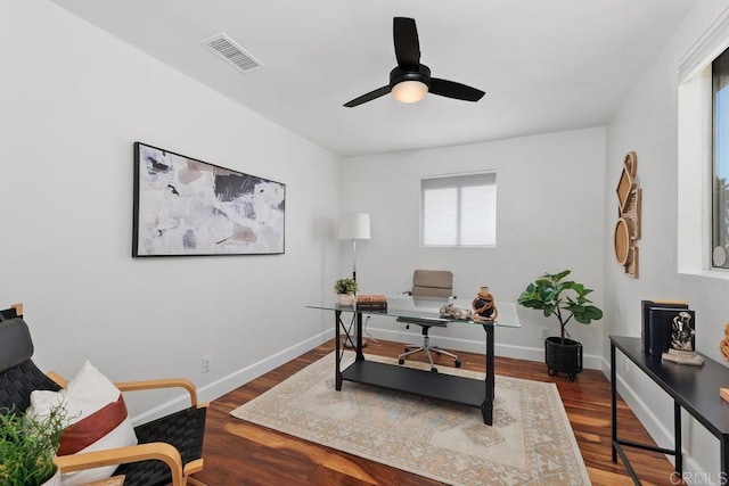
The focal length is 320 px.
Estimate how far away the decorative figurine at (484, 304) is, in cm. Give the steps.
Opposite edges: (483, 286), (483, 322)
True size ≈ 26.2 cm
Size in the image = 322 - 286 = 36 px
Depth = focal length · true size / size in the image = 320 · 26.2 / 36 = 232.9 cm
